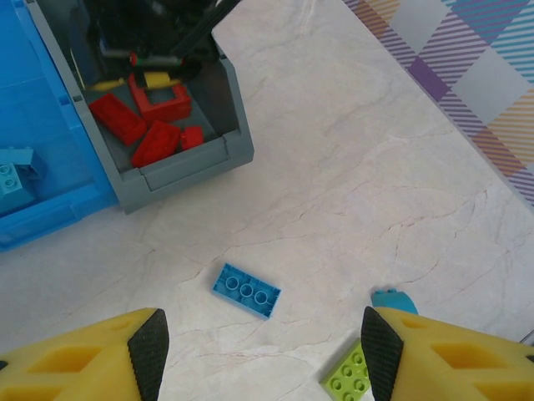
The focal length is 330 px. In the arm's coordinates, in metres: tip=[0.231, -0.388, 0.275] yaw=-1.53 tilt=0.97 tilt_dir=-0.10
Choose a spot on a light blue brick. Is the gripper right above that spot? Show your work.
Light blue brick: at (246, 290)
Spot straight below the gripper: (213, 364)
Gap right in the image ~ 0.028 m
Gap up in the image ~ 0.066 m
Image right, in the arm's axes = (cos(yaw), sin(yaw)) = (cos(-1.53), sin(-1.53)) = (0.041, -0.999)
Image up, in the arm's axes = (-sin(yaw), cos(yaw)) = (0.999, 0.041)
Move = gap right * image right + gap up * image up = 0.028 * (0.041, -0.999) + 0.066 * (0.999, 0.041) = (0.067, -0.025) m
Goal = tip + move = (0.231, -0.388) + (0.067, -0.025) = (0.298, -0.413) m
Length of the move = sqrt(0.067**2 + (-0.025)**2) = 0.072 m
Lined up (within 0.02 m)? 0.072 >= 0.02, so no
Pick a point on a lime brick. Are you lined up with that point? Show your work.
Lime brick: at (352, 380)
Spot straight below the gripper: (213, 364)
Gap right in the image ~ 0.129 m
Gap up in the image ~ -0.015 m
Image right, in the arm's axes = (cos(yaw), sin(yaw)) = (cos(-1.53), sin(-1.53)) = (0.041, -0.999)
Image up, in the arm's axes = (-sin(yaw), cos(yaw)) = (0.999, 0.041)
Move = gap right * image right + gap up * image up = 0.129 * (0.041, -0.999) + (-0.015) * (0.999, 0.041) = (-0.010, -0.129) m
Goal = tip + move = (0.231, -0.388) + (-0.010, -0.129) = (0.221, -0.517) m
Length of the move = sqrt((-0.010)**2 + (-0.129)**2) = 0.129 m
Lined up (within 0.02 m)? 0.129 >= 0.02, so no
